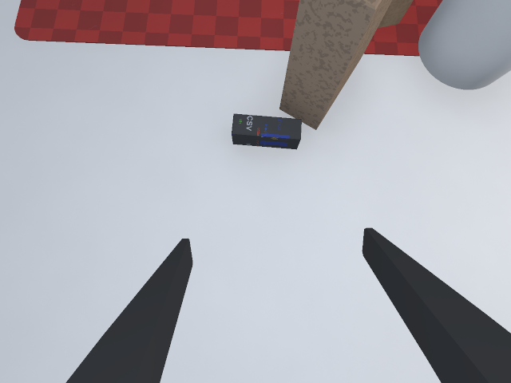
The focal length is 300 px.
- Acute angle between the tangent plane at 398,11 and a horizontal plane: 90 deg
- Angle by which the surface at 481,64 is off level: 87 deg
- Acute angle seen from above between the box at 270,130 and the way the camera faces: 89 deg
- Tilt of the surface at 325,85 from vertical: 0 deg
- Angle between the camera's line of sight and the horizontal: 77 deg
